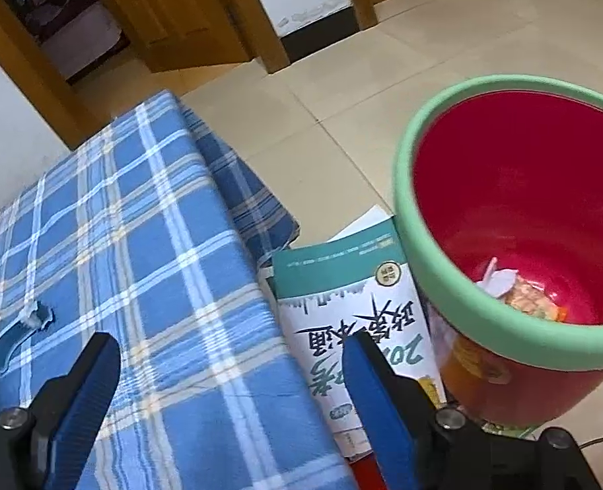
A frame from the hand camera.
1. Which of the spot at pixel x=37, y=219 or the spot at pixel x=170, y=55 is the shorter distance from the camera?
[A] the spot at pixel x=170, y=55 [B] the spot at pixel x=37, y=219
B
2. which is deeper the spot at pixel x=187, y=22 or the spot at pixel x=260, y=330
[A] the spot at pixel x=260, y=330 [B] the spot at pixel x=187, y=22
B
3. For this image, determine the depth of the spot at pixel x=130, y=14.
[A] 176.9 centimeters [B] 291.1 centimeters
A
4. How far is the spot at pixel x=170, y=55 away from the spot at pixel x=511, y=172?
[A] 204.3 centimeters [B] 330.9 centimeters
A
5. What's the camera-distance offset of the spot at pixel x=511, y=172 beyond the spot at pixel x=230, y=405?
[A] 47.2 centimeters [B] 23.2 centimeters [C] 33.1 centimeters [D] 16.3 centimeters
D
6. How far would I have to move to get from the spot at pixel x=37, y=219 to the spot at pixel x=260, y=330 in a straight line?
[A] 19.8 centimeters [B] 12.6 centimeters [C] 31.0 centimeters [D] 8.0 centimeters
C
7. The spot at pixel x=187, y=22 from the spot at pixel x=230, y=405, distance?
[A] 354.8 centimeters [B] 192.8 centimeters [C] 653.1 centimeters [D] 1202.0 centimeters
B
